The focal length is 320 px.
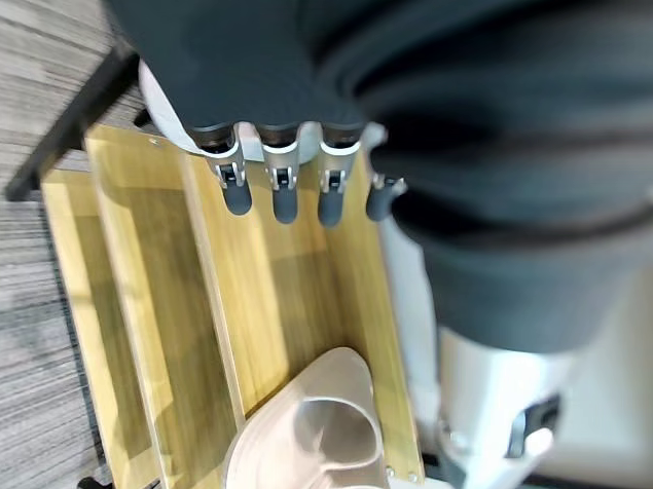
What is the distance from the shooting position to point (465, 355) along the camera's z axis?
76mm

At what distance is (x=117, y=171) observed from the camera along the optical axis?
40.1 cm

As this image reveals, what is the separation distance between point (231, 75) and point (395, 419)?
0.461m

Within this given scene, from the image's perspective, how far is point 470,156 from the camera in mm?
49

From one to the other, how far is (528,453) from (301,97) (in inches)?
4.25

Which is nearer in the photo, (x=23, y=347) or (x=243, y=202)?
(x=243, y=202)

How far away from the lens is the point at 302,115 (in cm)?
8.4

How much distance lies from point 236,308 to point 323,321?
14.6 cm

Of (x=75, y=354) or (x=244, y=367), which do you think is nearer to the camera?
(x=244, y=367)

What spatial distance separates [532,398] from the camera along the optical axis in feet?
0.243

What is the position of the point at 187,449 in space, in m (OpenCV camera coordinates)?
(-0.182, 0.270, 0.404)

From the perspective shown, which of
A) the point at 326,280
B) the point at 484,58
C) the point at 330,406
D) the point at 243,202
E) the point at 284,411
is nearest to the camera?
the point at 484,58

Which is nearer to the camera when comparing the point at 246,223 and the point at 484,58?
the point at 484,58

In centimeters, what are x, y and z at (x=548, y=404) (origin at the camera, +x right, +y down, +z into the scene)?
(5.6, 4.0, 7.6)

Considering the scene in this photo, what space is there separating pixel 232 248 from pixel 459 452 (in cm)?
26.6

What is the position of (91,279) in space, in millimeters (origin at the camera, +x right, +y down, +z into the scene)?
(-374, 57, 509)

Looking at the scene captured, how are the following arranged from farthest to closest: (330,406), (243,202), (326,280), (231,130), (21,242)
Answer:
(21,242)
(326,280)
(330,406)
(243,202)
(231,130)

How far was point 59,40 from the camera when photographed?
60.7 cm

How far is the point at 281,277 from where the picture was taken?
36.4 centimetres

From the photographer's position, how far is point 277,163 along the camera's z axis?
0.470 feet

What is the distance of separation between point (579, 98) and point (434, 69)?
0.063ft

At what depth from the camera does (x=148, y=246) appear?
0.416 metres

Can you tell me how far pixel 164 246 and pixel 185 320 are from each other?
105 millimetres
